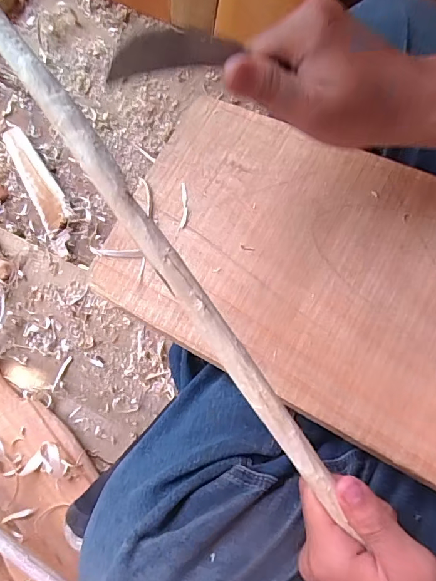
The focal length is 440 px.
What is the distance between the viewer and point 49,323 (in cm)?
48.3

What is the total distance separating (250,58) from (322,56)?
0.04 m

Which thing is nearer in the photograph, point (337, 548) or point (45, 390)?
point (337, 548)

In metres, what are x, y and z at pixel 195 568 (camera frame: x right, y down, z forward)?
(-0.014, 0.158, 0.249)

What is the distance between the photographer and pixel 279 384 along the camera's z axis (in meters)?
0.30

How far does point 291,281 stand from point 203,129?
0.15 meters

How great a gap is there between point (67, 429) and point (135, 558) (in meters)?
0.24

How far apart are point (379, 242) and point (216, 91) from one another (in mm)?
345

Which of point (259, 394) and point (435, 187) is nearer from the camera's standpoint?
point (259, 394)

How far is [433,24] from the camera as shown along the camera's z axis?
0.37 meters

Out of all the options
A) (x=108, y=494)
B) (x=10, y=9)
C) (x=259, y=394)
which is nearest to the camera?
(x=259, y=394)

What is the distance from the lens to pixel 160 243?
19.1cm

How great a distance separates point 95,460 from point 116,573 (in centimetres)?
23.2

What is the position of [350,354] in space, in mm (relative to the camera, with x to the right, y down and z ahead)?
(88, 43, 305)

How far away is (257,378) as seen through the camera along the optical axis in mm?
213

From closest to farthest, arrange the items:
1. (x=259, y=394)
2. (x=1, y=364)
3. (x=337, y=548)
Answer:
(x=259, y=394) → (x=337, y=548) → (x=1, y=364)

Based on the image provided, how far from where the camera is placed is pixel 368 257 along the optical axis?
1.066 feet

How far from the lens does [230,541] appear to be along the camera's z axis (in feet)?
0.84

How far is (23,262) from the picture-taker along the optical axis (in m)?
0.49

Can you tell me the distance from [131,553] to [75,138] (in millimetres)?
226

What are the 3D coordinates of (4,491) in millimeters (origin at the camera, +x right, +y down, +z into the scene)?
(-221, 208, 431)

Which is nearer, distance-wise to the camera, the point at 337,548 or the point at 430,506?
the point at 337,548

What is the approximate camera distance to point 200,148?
14.30 inches
